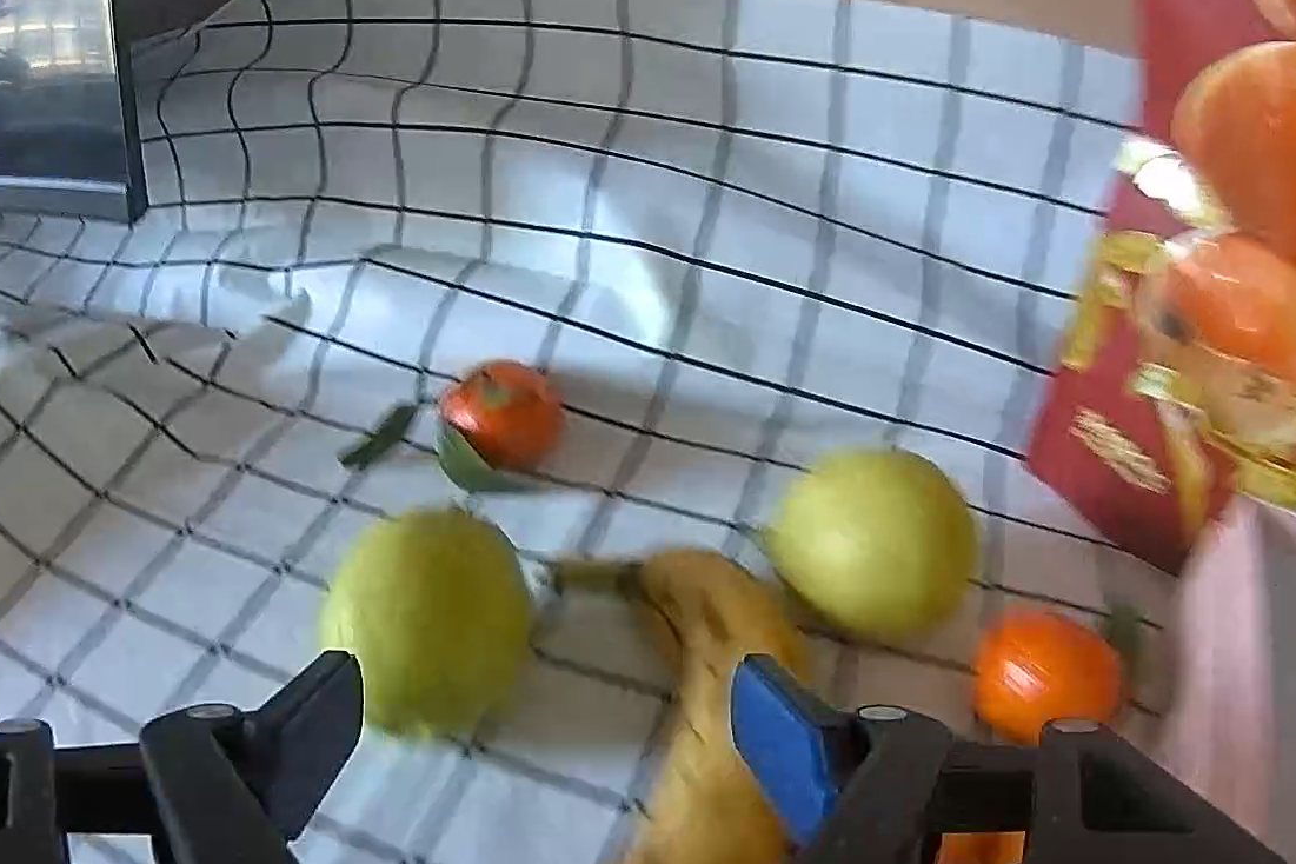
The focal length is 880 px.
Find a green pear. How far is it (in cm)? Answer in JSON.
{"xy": [429, 617], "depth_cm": 21.4}
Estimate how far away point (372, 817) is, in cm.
22.3
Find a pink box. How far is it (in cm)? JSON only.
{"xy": [1229, 670], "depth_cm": 18.6}
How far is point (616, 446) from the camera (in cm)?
34.1
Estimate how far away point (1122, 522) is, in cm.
28.0
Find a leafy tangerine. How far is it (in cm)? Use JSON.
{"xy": [505, 411], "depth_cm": 31.2}
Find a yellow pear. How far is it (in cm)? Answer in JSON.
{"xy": [876, 546], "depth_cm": 23.0}
